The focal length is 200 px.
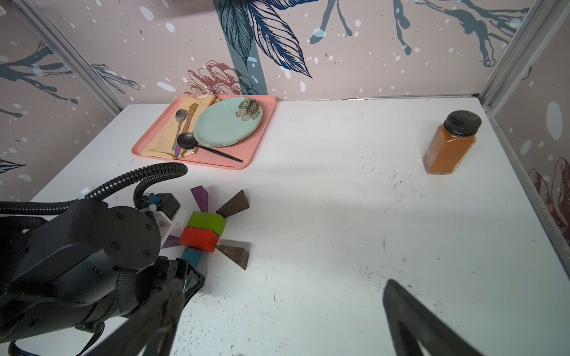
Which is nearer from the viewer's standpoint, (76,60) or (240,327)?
(240,327)

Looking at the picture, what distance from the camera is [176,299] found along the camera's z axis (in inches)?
3.53

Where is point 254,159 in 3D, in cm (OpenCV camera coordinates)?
(-7.0, -3.7, 48.2)

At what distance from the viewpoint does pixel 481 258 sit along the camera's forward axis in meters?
0.29

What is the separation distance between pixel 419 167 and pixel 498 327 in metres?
0.24

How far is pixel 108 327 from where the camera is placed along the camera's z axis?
324 mm

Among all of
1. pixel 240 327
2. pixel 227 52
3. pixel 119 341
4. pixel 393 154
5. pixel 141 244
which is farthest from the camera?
pixel 227 52

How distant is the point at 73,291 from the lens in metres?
0.15

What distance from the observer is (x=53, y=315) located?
162 millimetres

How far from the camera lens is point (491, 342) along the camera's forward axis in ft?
0.78

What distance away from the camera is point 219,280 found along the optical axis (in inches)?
13.24

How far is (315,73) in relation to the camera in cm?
55.4

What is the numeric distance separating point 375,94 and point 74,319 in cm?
67.2

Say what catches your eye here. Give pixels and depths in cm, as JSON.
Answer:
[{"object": "green brick", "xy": [207, 222], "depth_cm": 37.0}, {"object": "red brick", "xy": [198, 239], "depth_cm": 35.4}]

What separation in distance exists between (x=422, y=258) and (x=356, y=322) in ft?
0.44

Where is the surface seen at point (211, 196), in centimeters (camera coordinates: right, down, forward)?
(-16.0, 4.1, 44.2)

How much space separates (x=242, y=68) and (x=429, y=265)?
24.16 inches

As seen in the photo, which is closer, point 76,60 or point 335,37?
point 335,37
